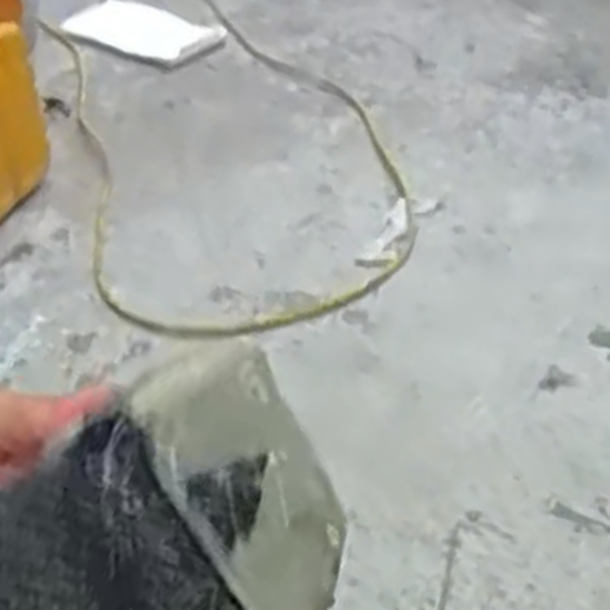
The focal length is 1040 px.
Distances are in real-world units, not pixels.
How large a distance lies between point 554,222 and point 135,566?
3.967 ft

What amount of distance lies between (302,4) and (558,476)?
4.919 ft

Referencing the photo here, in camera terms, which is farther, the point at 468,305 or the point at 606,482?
the point at 468,305

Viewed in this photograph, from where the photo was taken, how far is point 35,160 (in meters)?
1.460

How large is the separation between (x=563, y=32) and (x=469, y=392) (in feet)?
3.682

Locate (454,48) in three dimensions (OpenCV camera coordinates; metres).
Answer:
(0.274, -0.471, 1.996)

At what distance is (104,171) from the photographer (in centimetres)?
161.3

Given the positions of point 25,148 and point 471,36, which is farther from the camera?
point 471,36

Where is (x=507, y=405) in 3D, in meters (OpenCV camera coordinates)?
(0.215, 0.108, 1.124)

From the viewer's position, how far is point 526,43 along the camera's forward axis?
2012 mm

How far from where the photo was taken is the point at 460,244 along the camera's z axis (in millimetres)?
1402

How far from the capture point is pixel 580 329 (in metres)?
1.224

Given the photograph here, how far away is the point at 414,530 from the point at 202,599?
66.9 cm

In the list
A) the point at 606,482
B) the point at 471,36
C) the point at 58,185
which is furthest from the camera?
the point at 471,36

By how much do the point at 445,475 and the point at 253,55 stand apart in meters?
1.213

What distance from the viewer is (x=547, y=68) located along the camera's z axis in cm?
190.9

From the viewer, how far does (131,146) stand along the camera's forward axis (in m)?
1.733

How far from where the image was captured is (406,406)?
113.0cm

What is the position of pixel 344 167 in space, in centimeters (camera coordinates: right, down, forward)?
(5.7, -20.4, 159.0)

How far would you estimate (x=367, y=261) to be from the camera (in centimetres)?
137.4

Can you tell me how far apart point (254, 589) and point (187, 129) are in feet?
5.074

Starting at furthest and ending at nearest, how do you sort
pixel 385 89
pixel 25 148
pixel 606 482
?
pixel 385 89 → pixel 25 148 → pixel 606 482
